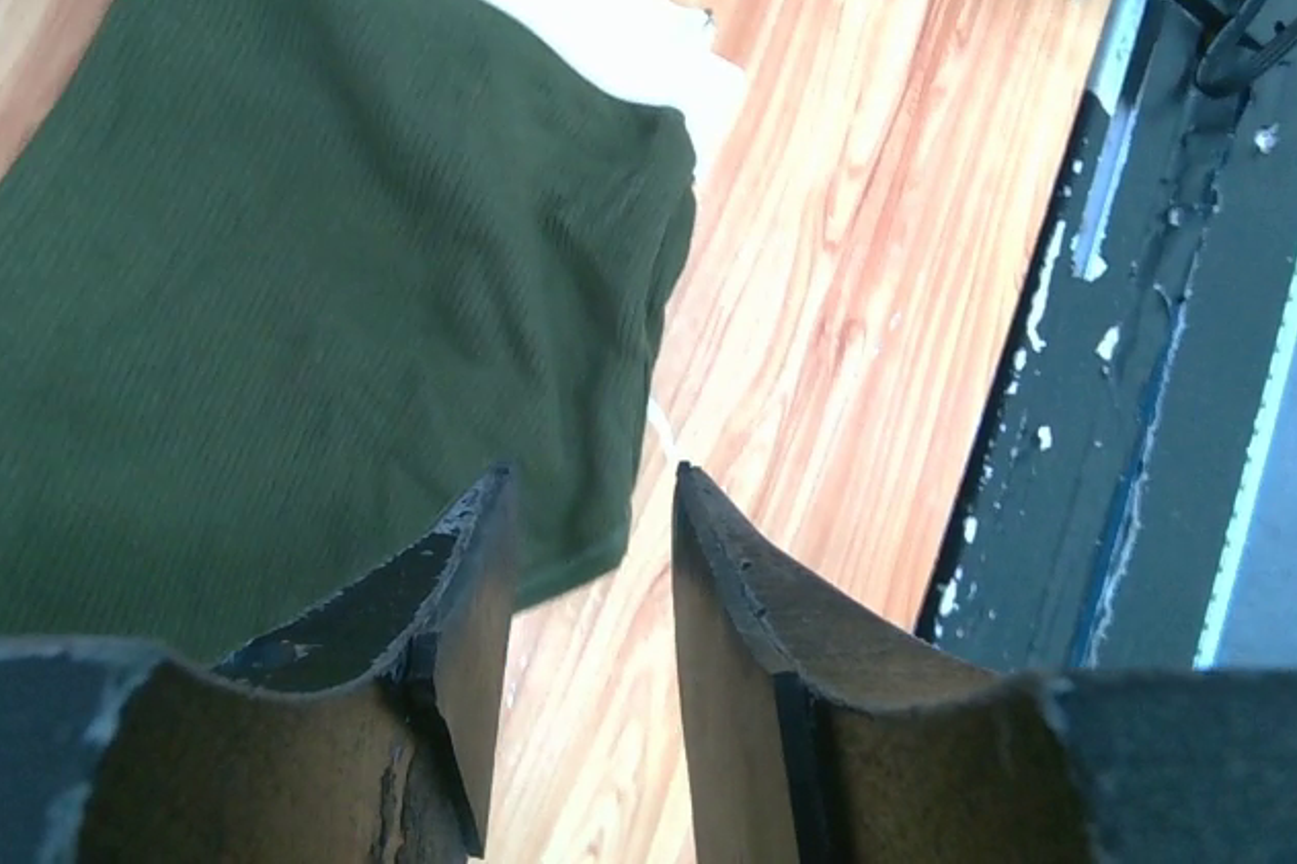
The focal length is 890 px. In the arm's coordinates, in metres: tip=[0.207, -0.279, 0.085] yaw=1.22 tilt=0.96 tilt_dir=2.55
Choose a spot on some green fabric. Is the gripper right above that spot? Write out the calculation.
Green fabric: pixel (329, 243)
Going straight down, the gripper lands at: (493, 457)
Gap right in the picture ≈ -0.040 m
Gap up in the picture ≈ 0.049 m
Picture right, in the arm's axes = (cos(yaw), sin(yaw)) = (cos(1.22), sin(1.22)) = (0.344, 0.939)
Picture up, in the arm's axes = (-sin(yaw), cos(yaw)) = (-0.939, 0.344)
Move = gap right × picture right + gap up × picture up = -0.040 × (0.344, 0.939) + 0.049 × (-0.939, 0.344) = (-0.060, -0.021) m
Goal = tip + move = (0.207, -0.279) + (-0.060, -0.021) = (0.147, -0.300) m
Distance to move = √((-0.060)² + (-0.021)²) = 0.064 m
Lined up (within 0.02 m)? 0.064 ≥ 0.02, so no
